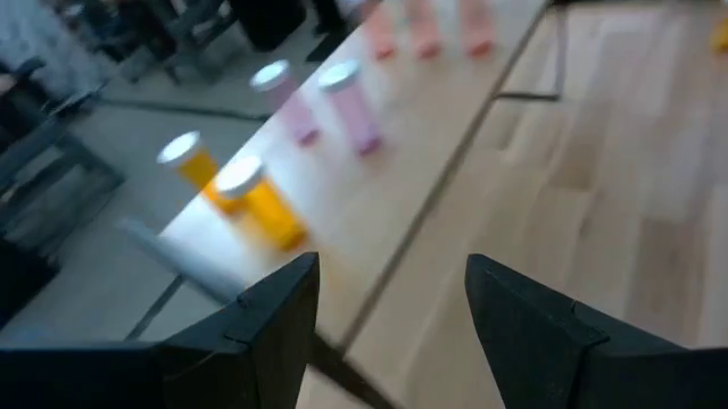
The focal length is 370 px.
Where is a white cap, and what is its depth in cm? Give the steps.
Position in the image: (239, 176)
Opposite edges: (221, 192), (260, 159)
Apparent size = sqrt((260 - 221)^2 + (192 - 159)^2) = 51 px
Physical size ≈ 2.7 cm
Distance from the camera = focal length * physical size / apparent size = 370 * 2.7 / 51 = 19.6 cm
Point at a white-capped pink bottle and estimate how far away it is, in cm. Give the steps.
Position in the image: (476, 18)
Opposite edges: (461, 28), (493, 26)
Apparent size = sqrt((493 - 461)^2 + (28 - 26)^2) = 32 px
Physical size ≈ 2.7 cm
Distance from the camera = focal length * physical size / apparent size = 370 * 2.7 / 32 = 31.2 cm
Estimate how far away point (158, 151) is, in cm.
268.0
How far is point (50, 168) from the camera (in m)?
2.397
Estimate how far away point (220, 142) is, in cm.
243.5
